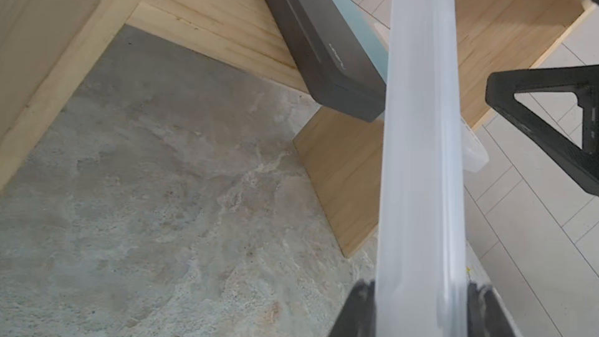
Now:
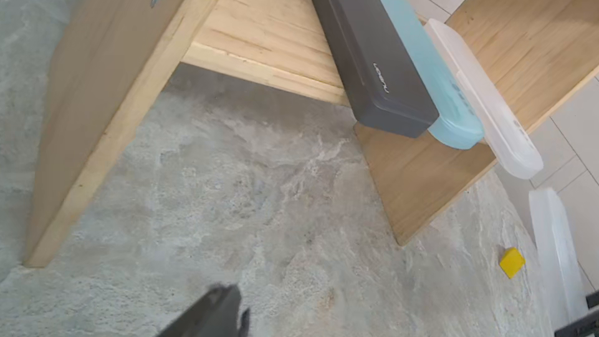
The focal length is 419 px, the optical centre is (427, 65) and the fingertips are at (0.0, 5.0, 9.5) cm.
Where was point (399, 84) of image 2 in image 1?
[353, 64]
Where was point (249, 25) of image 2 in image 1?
out of view
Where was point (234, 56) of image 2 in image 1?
[184, 22]
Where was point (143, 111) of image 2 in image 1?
[76, 80]
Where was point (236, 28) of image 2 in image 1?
out of view
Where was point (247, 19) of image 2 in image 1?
out of view
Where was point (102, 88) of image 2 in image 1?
[21, 63]
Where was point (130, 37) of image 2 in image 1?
[61, 3]
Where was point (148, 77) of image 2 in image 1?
[87, 38]
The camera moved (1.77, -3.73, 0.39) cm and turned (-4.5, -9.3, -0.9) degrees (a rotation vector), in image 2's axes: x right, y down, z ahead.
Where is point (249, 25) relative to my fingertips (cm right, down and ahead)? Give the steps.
Match in image 1: out of view, so can't triangulate
Depth by eye ≈ 27.1 cm
Right of the camera ≈ -11.5 cm
Down from the camera ≈ -2.4 cm
From the fingertips = (right, down, depth) - fingertips = (-11.5, -2.4, 27.1) - (0.0, 5.0, 9.5) = (-11.5, -7.4, 17.6) cm
Between the fingers? no
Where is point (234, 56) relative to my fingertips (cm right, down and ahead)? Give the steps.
Match in image 1: (184, 22)
Lens distortion: small
Without the rotation = (184, 22) rotated by (4.5, 9.3, 0.9) degrees = (267, -10)
Shift in y = -10 - 56 = -66 px
Pixels from centre = -10 - 65 = -75 px
Depth = (focal length × move down - pixels from centre × move ahead) / shift = (419 × (-3.73) - (-75) × 0.39) / (-66) = (-1562.87 - (-29.25)) / (-66) = -1533.62 / (-66) = 23.2 cm
Right of the camera = (x - centre x) × depth / focal length = (234 - 427) × 23.2 / 419 = -10.7 cm
Down from the camera = (y - centre y) × depth / focal length = (56 - 65) × 23.2 / 419 = -0.5 cm
From the fingertips = (right, down, depth) - fingertips = (-10.7, -0.5, 23.2) - (0.0, 5.0, 9.5) = (-10.7, -5.5, 13.7) cm
Between the fingers? no
